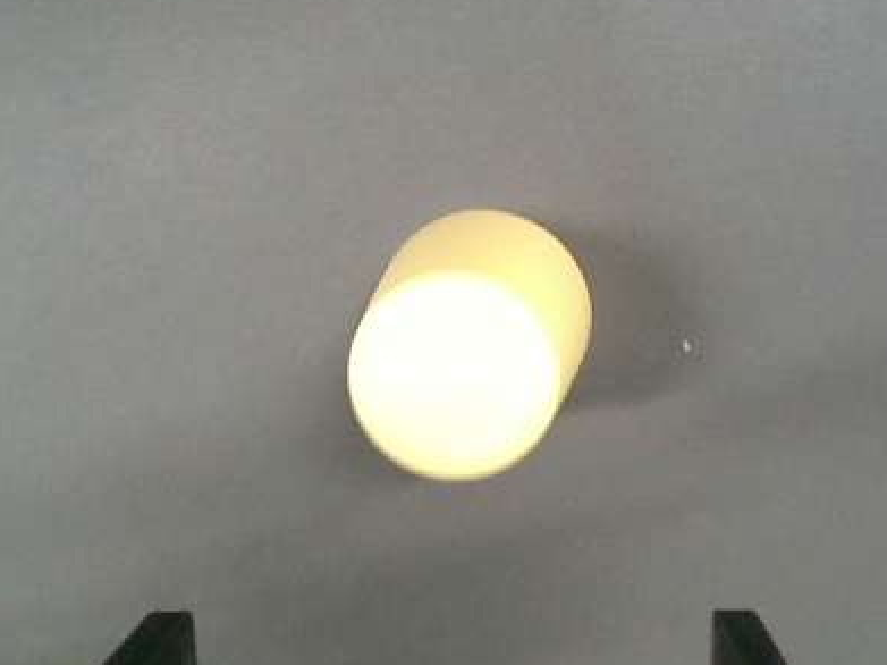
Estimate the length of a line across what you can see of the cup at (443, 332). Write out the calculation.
Real size ≈ 5.8 cm
Edge pixels: (372, 297), (565, 394)
Size in pixels = √((565 - 372)² + (394 - 297)²) = 216 px
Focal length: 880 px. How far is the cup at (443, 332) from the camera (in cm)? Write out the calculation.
Distance from the camera = focal length × real size / size in pixels = 880 × 5.8 / 216 = 23.6 cm
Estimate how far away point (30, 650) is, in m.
0.35
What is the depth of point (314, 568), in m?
0.34
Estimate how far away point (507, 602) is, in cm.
33.7
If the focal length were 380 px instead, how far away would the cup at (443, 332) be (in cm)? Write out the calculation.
Distance from the camera = focal length × real size / size in pixels = 380 × 5.8 / 216 = 10.2 cm
